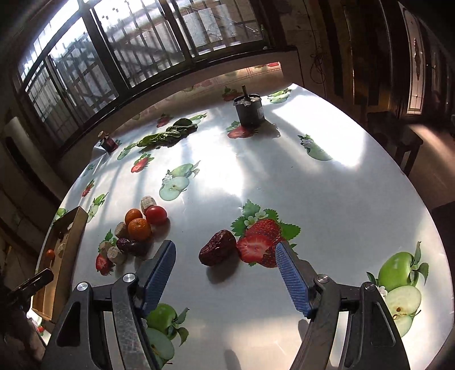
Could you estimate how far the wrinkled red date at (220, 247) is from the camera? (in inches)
6.8
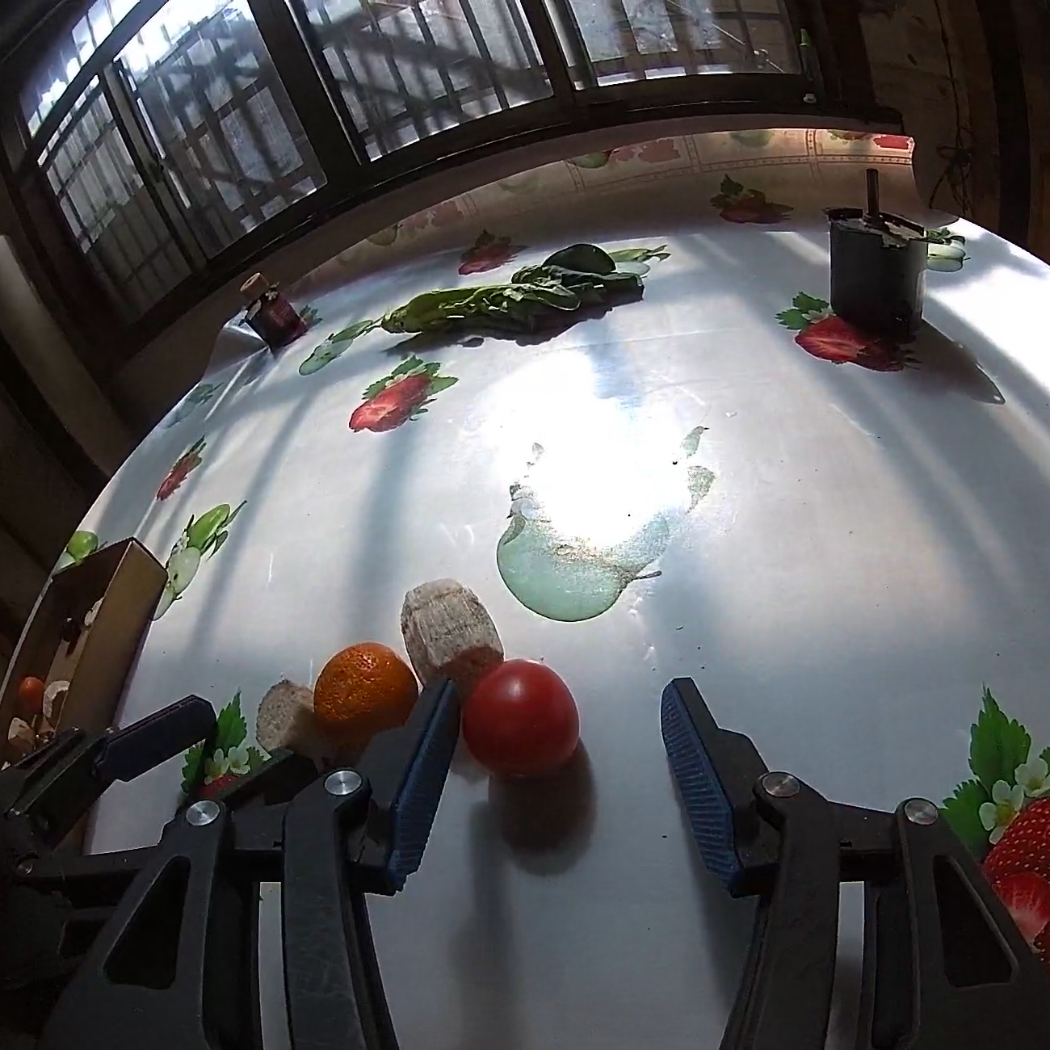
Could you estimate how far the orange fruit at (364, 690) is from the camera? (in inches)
5.1
